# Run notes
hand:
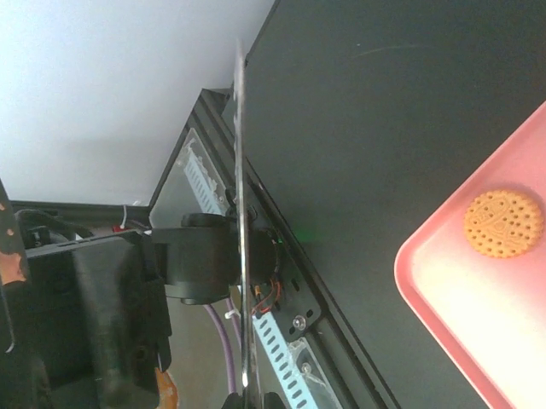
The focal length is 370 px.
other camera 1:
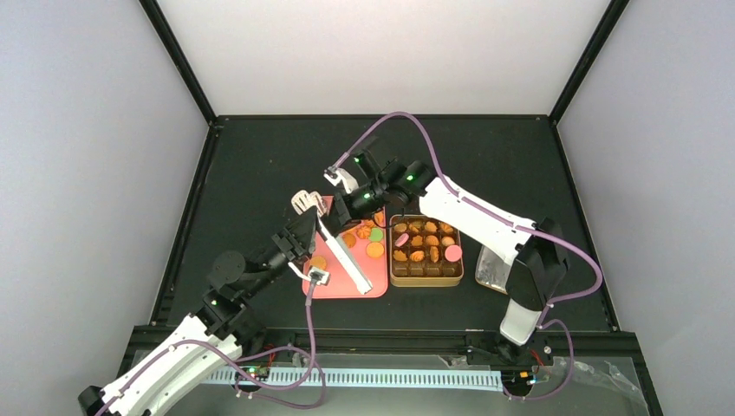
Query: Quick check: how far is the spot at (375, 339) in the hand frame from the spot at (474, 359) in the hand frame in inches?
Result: 3.4 in.
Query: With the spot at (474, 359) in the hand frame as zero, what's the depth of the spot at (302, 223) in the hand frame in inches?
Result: 5.7 in.
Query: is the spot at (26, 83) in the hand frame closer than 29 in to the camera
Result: Yep.
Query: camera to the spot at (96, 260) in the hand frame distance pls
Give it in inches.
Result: 6.1 in.
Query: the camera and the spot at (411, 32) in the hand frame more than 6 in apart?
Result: Yep.
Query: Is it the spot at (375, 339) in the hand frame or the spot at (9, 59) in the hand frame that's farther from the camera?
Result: The spot at (9, 59) in the hand frame.
